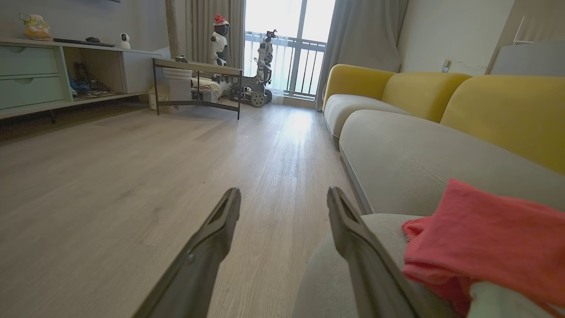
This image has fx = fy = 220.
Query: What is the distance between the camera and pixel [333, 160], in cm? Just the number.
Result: 147.7
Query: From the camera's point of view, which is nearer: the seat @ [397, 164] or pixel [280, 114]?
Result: seat @ [397, 164]
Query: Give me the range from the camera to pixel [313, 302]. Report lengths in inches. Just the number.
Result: 10.5
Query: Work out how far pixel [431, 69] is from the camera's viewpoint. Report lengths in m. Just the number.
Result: 2.169
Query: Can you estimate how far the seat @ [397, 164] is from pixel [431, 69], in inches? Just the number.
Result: 82.9
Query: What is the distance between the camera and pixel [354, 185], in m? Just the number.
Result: 1.084
